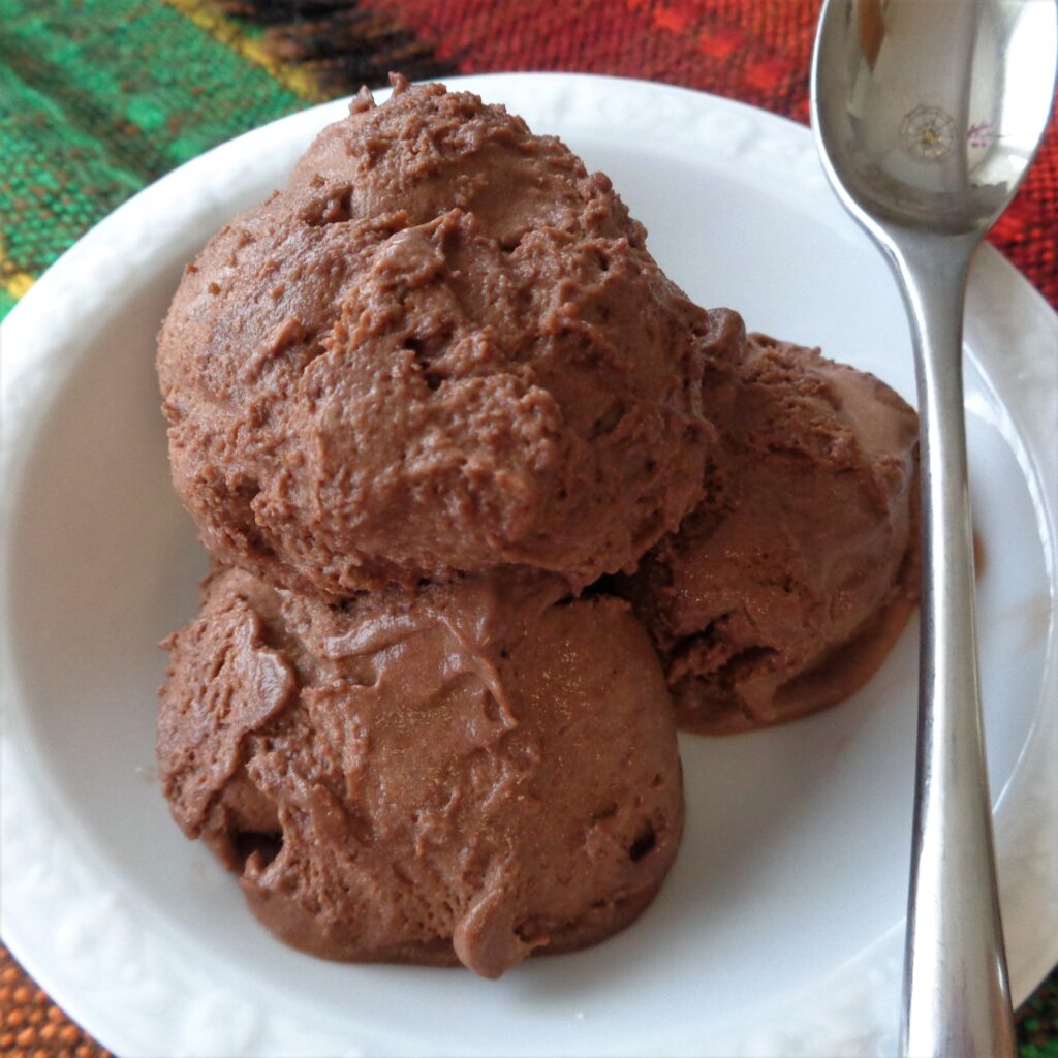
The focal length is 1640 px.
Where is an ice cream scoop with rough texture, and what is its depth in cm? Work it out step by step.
Location: (437, 362)
Opposite edges: (162, 370), (724, 349)
Span in pixels = √((724 - 162)² + (370 - 349)²) = 562 px
Physical span ≈ 6.2 cm
Distance from the camera = focal length × physical span / span in pixels = 1640 × 6.2 / 562 = 18.1 cm
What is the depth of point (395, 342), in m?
0.174
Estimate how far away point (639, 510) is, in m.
0.183
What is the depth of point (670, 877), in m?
0.211
